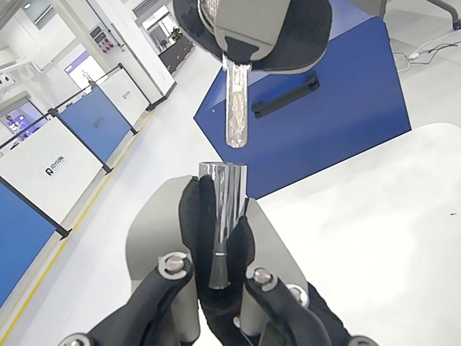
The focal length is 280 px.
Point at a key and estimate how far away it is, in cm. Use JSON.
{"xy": [236, 124], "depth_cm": 9.9}
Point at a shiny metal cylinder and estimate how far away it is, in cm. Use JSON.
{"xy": [228, 176], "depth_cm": 10.8}
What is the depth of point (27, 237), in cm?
295.1
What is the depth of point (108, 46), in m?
5.226
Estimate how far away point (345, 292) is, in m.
0.385
